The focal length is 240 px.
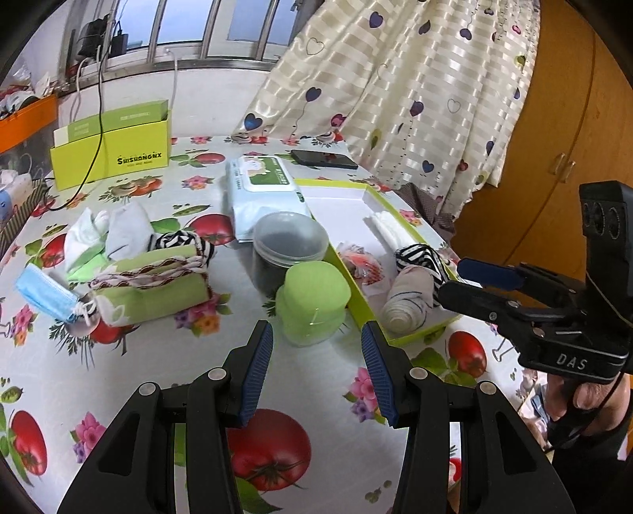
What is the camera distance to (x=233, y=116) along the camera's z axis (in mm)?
520

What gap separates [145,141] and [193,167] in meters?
0.115

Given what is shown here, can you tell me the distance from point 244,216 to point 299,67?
1.613 ft

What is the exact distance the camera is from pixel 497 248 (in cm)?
82.2

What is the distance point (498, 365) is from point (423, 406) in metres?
0.289

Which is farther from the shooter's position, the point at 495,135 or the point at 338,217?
the point at 495,135

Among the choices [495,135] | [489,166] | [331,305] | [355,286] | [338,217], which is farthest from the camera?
[489,166]

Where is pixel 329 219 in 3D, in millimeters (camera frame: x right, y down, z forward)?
(22, -70, 362)

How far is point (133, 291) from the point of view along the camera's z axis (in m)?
0.158

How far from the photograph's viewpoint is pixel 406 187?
0.758m

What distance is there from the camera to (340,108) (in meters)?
0.558

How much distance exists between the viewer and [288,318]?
18.3 centimetres

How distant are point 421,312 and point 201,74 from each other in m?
0.659

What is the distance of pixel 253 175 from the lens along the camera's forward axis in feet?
0.909

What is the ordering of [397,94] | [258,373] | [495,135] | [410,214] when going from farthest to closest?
[495,135]
[397,94]
[410,214]
[258,373]

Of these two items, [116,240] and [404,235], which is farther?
[404,235]

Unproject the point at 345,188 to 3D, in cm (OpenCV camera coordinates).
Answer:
(5.3, -13.6, 41.1)

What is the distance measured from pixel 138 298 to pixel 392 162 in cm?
87.3

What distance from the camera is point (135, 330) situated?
0.170m

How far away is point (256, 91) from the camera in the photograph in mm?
490

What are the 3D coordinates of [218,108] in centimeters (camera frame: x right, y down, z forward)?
(-24.4, -40.0, 48.8)

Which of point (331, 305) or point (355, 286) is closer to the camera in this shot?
point (331, 305)

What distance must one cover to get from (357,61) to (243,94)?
29.9 centimetres
